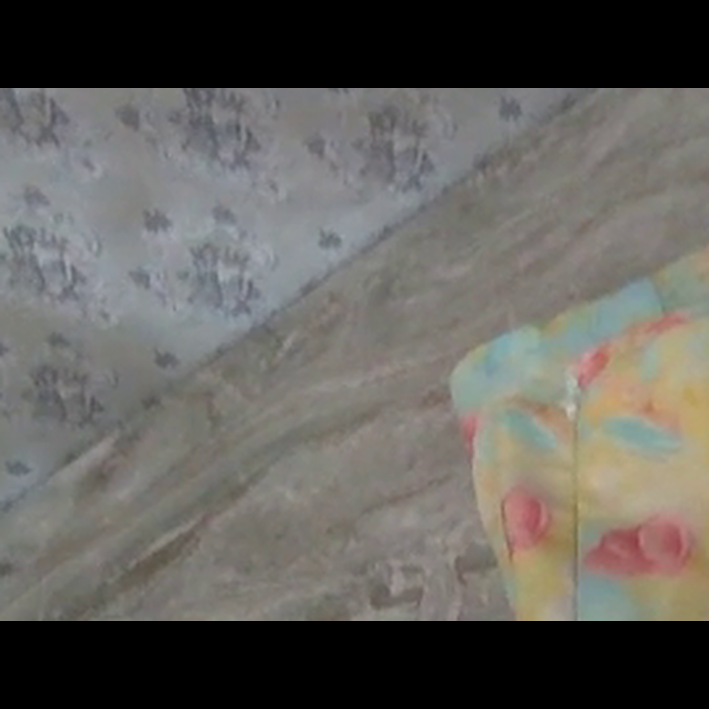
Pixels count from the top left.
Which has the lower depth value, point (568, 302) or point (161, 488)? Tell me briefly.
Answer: Pretty sure it's point (568, 302).
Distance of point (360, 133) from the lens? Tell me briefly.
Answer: It's 52.4 cm away.
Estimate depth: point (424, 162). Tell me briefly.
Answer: Around 53.6 cm.
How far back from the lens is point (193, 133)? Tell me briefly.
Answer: Maybe 51.4 cm.
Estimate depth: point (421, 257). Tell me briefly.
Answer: I'd say 52.0 cm.
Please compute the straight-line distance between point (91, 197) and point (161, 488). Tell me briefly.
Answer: Roughly 14.8 cm.
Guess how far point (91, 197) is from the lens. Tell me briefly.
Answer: 52.8 cm from the camera.
